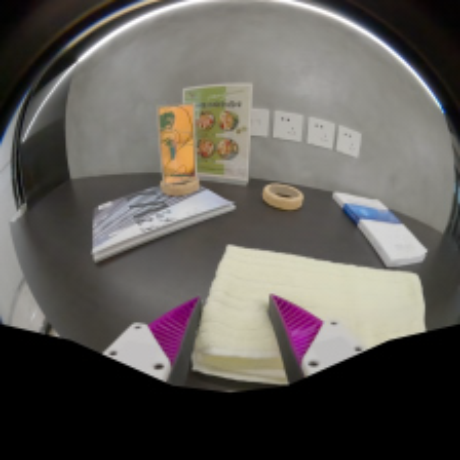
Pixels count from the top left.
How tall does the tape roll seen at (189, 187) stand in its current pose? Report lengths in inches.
1.4 inches
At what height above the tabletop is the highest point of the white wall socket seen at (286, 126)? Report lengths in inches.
8.9 inches
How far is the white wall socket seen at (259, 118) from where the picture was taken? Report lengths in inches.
18.0 inches
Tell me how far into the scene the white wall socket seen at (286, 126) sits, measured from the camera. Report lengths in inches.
17.8 inches
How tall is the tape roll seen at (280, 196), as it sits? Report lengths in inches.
1.2 inches
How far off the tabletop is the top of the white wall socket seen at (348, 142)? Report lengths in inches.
8.7 inches
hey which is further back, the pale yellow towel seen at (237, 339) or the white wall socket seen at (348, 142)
the white wall socket
